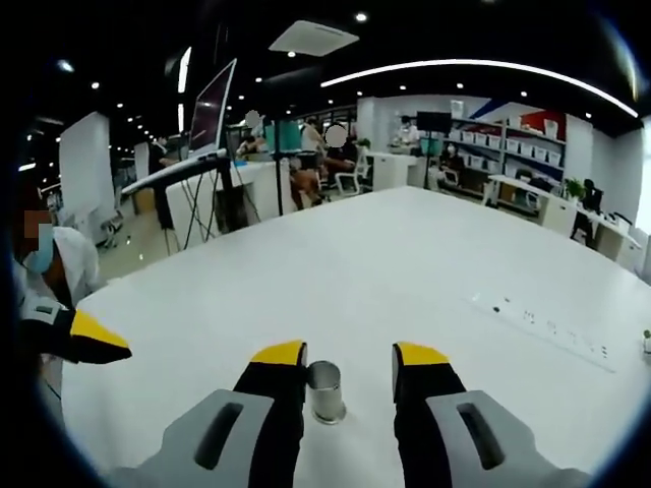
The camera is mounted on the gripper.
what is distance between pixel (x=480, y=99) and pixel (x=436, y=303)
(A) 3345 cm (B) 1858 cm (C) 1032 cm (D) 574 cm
D
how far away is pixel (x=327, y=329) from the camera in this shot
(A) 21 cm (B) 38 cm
A
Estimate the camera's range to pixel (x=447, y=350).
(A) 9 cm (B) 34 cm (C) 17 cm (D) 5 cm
C
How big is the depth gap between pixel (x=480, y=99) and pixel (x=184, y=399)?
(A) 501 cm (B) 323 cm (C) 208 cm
B
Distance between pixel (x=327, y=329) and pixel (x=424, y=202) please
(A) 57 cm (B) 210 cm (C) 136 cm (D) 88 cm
A
